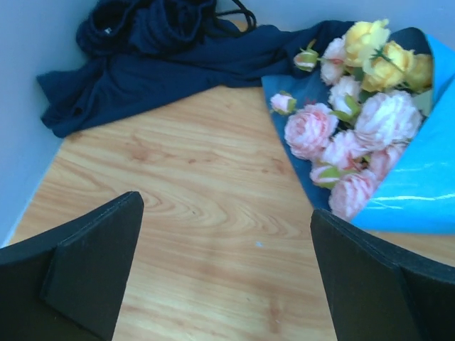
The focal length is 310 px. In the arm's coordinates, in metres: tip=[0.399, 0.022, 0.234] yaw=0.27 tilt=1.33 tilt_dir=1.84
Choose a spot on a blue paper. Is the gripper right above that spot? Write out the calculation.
Blue paper: at (446, 193)
Spot straight below the gripper: (221, 275)
Error right in the picture ≈ 0.221 m
Error up in the picture ≈ 0.071 m
Picture right, in the arm's axes = (cos(yaw), sin(yaw)) = (cos(0.27), sin(0.27)) = (0.964, 0.267)
Picture up, in the arm's axes = (-sin(yaw), cos(yaw)) = (-0.267, 0.964)
Move = error right × picture right + error up × picture up = 0.221 × (0.964, 0.267) + 0.071 × (-0.267, 0.964) = (0.194, 0.127) m
Goal = tip + move = (0.399, 0.022) + (0.194, 0.127) = (0.593, 0.149) m
Distance to move = √(0.194² + 0.127²) = 0.232 m
Lined up (within 0.02 m)? 0.232 ≥ 0.02, so no
